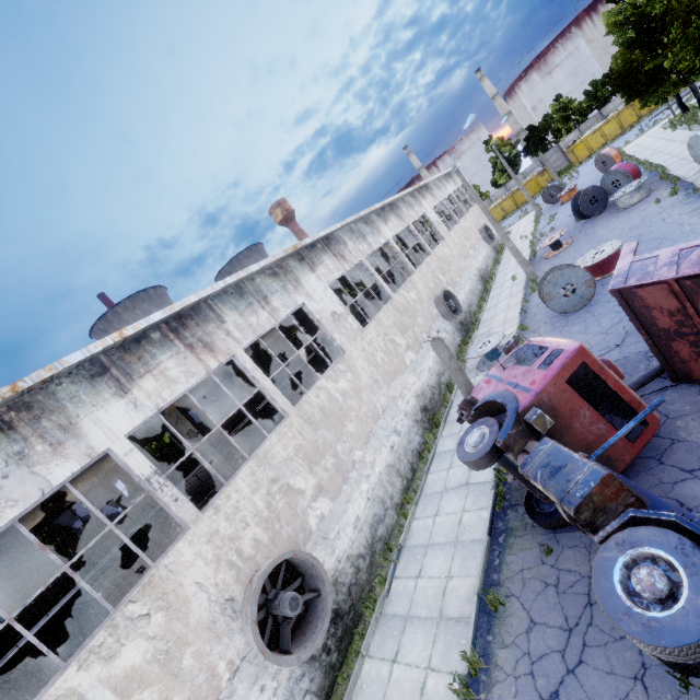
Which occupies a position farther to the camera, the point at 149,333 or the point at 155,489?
the point at 149,333

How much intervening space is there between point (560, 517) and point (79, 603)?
81.2 ft

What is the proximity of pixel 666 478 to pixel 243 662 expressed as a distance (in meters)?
9.94

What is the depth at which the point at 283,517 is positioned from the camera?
970 centimetres

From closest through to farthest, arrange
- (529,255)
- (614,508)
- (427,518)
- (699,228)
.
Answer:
(614,508) → (427,518) → (699,228) → (529,255)

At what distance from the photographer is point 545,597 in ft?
23.3

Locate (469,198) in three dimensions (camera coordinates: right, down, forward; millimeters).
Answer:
(13452, -17015, 39312)

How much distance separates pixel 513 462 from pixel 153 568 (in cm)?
820

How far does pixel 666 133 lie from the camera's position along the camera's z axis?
29.8 meters

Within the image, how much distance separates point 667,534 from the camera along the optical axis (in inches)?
159

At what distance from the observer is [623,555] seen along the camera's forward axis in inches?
167

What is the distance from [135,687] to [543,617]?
7.84 meters

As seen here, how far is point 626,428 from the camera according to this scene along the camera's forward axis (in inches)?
268

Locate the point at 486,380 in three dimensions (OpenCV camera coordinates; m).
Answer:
(3.69, 0.81, 9.48)

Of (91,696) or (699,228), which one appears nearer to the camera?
(91,696)

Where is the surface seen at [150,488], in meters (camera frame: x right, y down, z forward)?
(-4.59, 3.18, 8.05)

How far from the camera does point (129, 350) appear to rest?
29.4 feet

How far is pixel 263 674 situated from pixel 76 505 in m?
88.1

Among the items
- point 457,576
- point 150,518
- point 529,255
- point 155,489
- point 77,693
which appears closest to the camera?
point 77,693

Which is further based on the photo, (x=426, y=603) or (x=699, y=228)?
(x=699, y=228)

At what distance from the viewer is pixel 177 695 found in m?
6.82

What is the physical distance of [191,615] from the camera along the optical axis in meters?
7.49

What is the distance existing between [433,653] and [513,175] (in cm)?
4149
